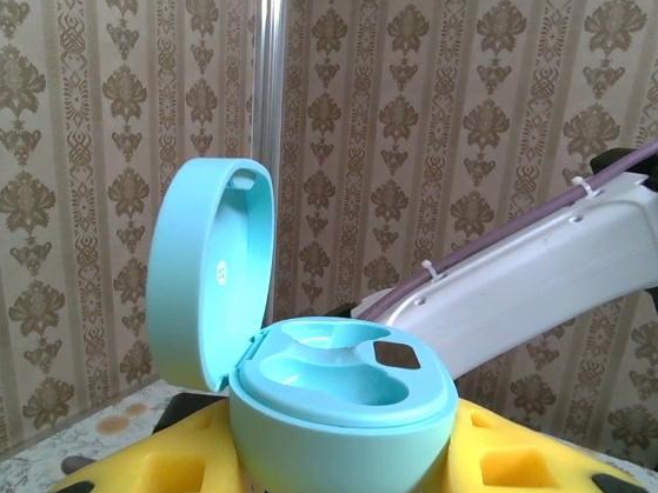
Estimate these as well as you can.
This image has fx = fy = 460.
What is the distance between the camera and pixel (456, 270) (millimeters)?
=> approximately 262 millimeters
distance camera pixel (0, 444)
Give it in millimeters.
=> approximately 566 millimeters
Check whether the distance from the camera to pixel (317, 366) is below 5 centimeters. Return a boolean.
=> false
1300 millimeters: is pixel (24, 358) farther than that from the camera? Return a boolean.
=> false
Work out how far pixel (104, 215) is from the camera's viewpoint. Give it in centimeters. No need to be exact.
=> approximately 64 centimeters
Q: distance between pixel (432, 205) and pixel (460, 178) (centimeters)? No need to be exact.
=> approximately 6 centimeters
